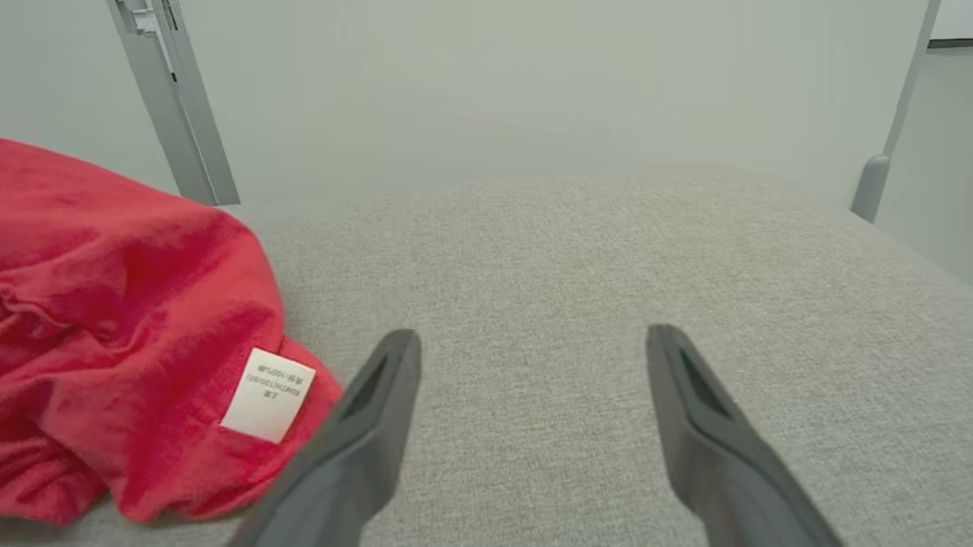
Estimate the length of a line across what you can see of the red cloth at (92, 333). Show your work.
Physical span ≈ 14.7 cm
Opposite edges: (43, 521), (132, 182)
Span in pixels = √((132 − 43)² + (521 − 182)²) = 350 px
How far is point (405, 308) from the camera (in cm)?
31.3
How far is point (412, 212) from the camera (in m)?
0.431
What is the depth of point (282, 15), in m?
0.659
